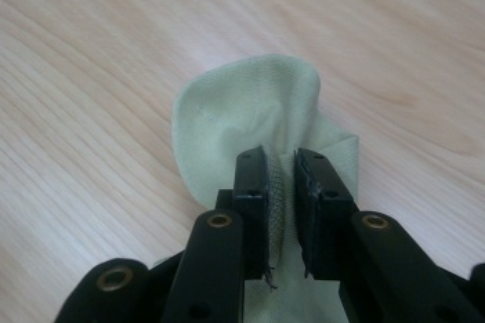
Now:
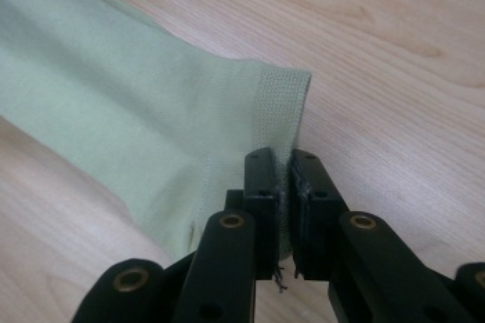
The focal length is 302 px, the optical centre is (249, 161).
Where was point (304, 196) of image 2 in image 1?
on the gripper
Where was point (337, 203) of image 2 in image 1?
on the gripper
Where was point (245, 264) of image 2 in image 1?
on the gripper
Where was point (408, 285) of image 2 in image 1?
on the gripper
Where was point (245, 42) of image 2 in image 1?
out of view
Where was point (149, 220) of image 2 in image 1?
out of view
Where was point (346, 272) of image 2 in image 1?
on the gripper
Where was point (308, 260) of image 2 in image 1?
on the gripper
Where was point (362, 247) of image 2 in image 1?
on the gripper
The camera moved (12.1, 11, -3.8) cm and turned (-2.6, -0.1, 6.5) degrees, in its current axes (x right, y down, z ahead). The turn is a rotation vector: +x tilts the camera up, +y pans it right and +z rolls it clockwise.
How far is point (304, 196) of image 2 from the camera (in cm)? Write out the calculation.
In image 1: it moves with the camera, so can't triangulate
Depth ≈ 8.1 cm
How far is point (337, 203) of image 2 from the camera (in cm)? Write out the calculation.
In image 1: it moves with the camera, so can't triangulate
Depth ≈ 7.7 cm
